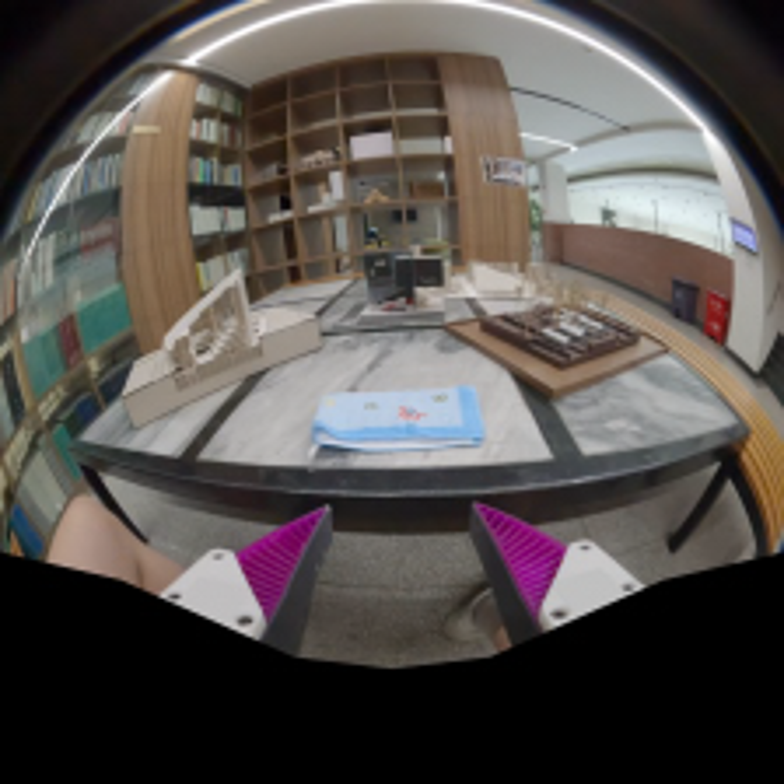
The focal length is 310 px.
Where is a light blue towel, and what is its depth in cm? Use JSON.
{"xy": [400, 421], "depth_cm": 44.7}
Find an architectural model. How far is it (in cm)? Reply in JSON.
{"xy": [201, 341], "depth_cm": 68.6}
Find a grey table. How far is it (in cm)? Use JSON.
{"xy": [211, 439], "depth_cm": 46.7}
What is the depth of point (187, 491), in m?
0.39
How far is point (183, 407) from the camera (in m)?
0.58
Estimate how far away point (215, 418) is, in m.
0.53
